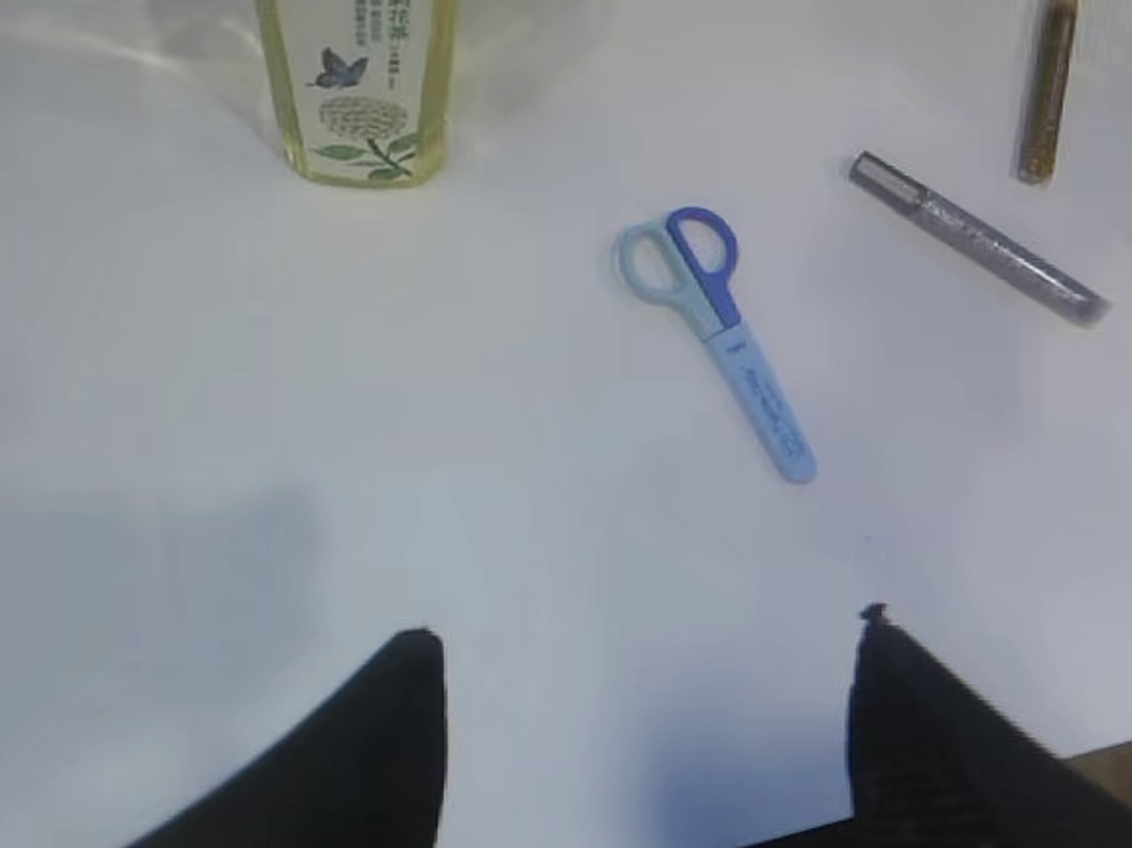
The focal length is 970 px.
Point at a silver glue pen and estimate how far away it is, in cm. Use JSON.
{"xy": [921, 206], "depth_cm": 42.4}
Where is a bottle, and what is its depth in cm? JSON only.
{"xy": [357, 68], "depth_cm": 29.9}
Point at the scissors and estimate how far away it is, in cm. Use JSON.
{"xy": [699, 294], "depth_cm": 39.0}
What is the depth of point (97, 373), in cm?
33.3
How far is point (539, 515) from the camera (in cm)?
35.6
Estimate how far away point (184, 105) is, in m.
0.365
